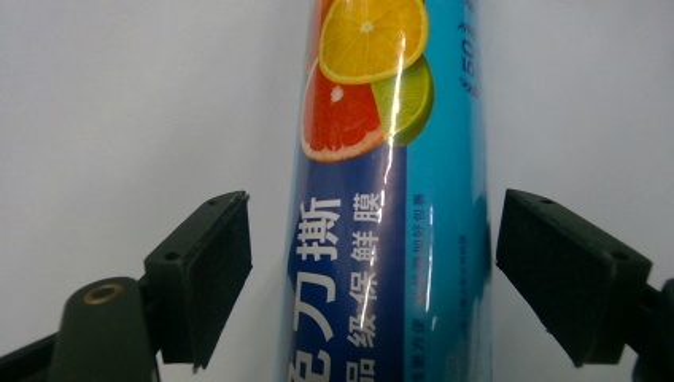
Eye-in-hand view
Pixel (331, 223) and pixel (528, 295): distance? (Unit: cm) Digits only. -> 5.1
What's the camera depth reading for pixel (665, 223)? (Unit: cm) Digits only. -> 12.5
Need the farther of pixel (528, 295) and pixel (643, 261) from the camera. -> pixel (528, 295)
